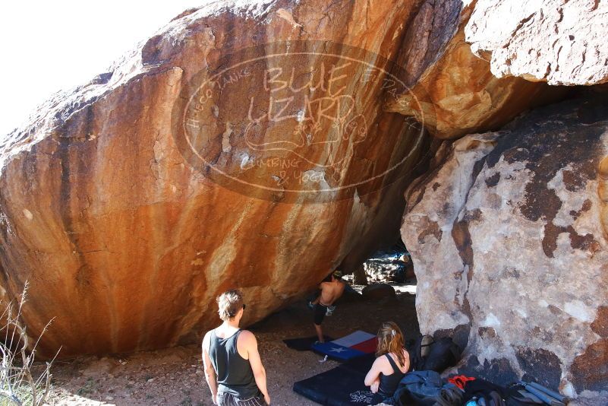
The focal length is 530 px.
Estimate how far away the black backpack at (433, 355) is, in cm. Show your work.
Opposite edges: (409, 352), (461, 352)
Real size ≈ 38.1 cm
Size in the image = 461 − 409 = 52 px
Depth = focal length × real size ÷ size in the image = 530 × 38.1 ÷ 52 = 388.3 cm
